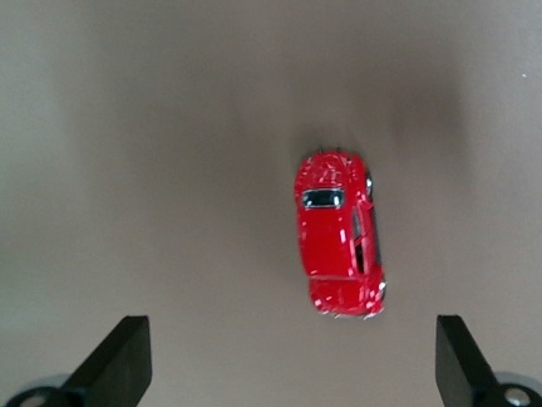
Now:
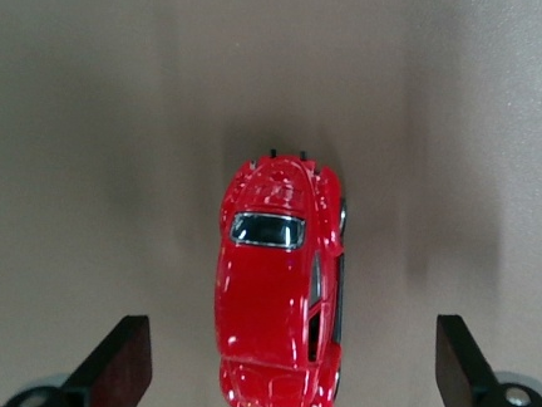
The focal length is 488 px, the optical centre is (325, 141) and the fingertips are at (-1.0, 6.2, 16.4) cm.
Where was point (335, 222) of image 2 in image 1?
[364, 188]
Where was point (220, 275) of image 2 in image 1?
[299, 231]
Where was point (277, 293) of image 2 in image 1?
[334, 237]
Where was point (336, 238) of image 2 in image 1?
[366, 197]
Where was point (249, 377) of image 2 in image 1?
[326, 289]
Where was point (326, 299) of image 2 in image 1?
[365, 235]
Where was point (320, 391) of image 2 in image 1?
[371, 294]
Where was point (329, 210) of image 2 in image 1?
[358, 181]
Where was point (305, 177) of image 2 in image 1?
[341, 163]
